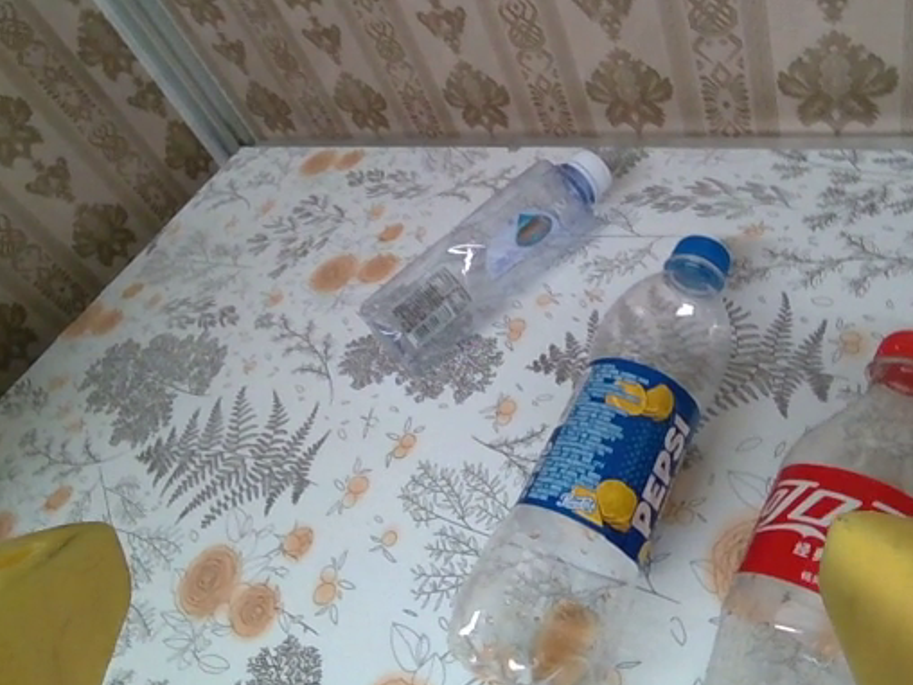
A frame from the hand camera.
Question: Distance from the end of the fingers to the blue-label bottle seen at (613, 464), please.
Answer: 20.2 centimetres

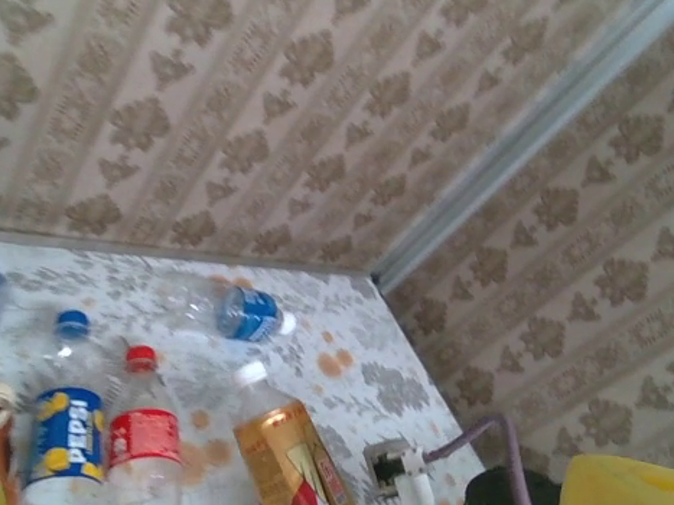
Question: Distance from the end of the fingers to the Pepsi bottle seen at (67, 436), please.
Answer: 38.1 centimetres

